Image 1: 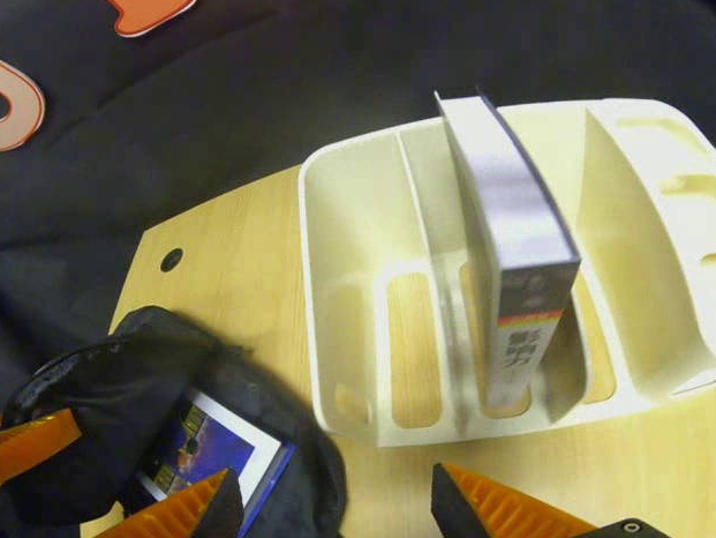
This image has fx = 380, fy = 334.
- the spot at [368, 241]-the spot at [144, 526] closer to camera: The spot at [144, 526]
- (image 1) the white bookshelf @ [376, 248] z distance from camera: 387mm
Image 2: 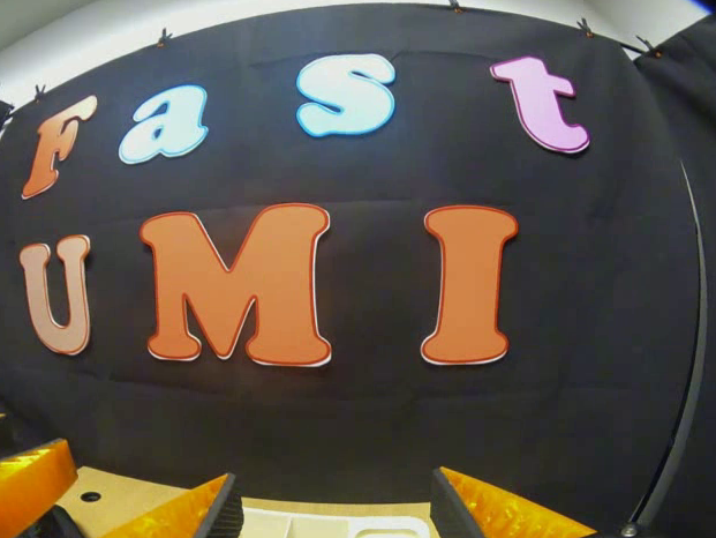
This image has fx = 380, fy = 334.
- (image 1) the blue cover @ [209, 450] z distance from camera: 306mm
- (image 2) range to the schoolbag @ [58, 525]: 333mm
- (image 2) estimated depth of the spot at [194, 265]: 622mm
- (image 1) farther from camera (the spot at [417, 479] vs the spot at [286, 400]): The spot at [286, 400]
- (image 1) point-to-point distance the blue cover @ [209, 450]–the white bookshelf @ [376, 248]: 293mm
